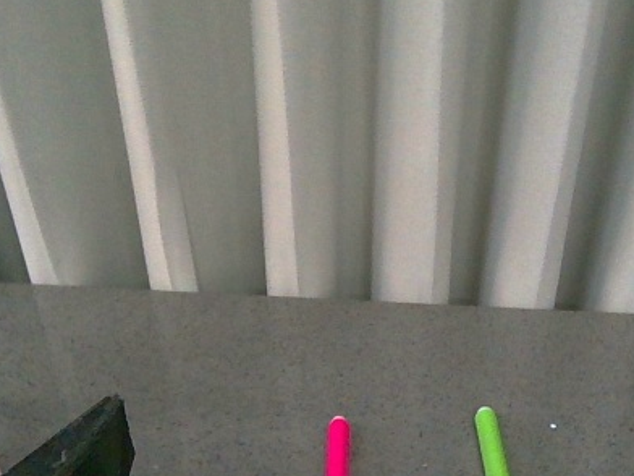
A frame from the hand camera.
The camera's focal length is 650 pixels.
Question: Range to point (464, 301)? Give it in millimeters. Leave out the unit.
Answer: 670

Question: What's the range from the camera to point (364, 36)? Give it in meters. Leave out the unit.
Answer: 0.569

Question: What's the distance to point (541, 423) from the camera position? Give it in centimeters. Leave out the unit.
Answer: 48.0

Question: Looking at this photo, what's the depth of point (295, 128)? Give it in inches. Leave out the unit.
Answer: 22.0

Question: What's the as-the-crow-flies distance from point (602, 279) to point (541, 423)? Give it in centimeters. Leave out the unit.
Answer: 21.1

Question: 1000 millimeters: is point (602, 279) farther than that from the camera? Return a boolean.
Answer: False

